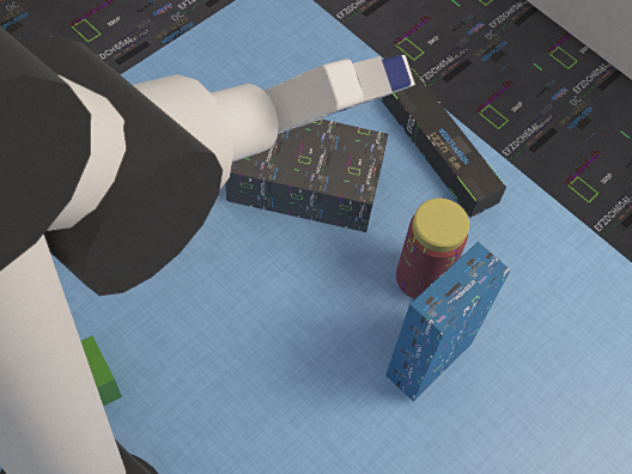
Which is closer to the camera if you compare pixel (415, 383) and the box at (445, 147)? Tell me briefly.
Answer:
pixel (415, 383)
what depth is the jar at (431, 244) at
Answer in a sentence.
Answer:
It's 88.5 cm away.
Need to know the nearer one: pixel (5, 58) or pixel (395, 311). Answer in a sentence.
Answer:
Pixel (5, 58) sits closer.
